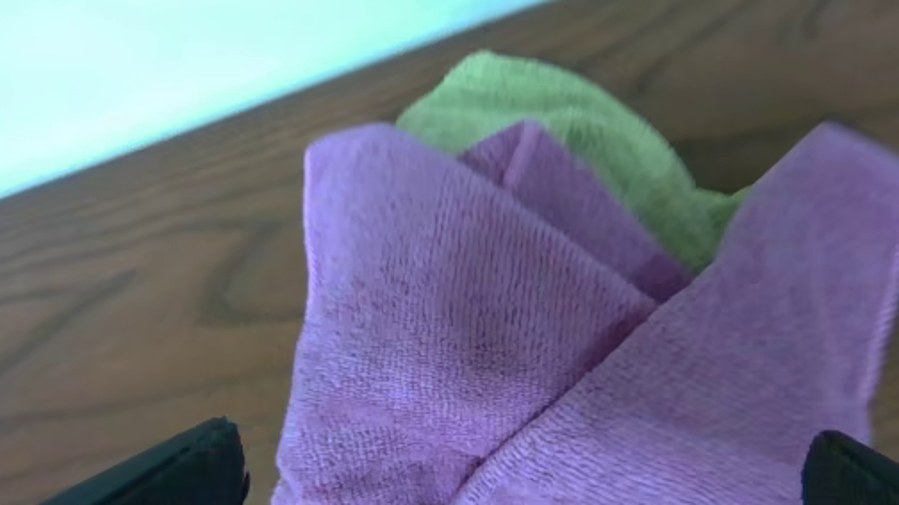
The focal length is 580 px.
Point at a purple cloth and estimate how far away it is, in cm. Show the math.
Pixel: (634, 486)
Opposite edges: (298, 353), (880, 353)
Size in pixels = 880 - 298 = 582 px
Real size ≈ 16.8 cm
Distance = focal length · real size / size in pixels = 580 · 16.8 / 582 = 16.7 cm
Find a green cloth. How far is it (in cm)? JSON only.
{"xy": [498, 90], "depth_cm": 23.6}
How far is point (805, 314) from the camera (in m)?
0.156
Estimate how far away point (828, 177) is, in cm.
17.0
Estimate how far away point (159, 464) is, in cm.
7.8
